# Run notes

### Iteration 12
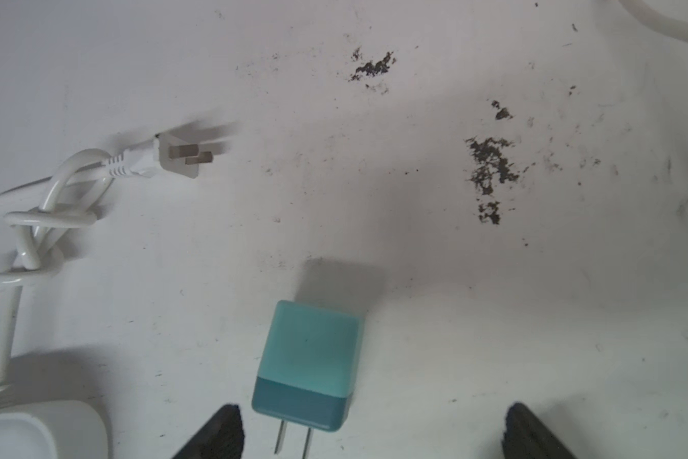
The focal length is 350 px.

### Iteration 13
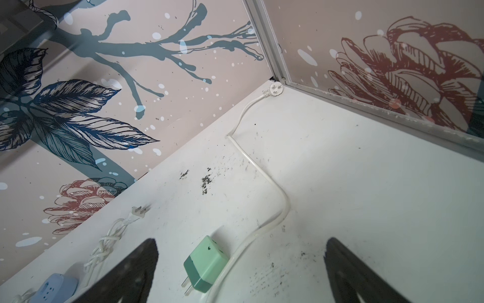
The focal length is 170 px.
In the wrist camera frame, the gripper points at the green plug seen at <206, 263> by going down.
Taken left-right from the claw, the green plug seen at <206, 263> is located 41 mm to the left.
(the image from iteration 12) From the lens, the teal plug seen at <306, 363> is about 150 mm away.
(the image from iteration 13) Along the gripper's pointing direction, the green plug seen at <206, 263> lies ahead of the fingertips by 65 mm.
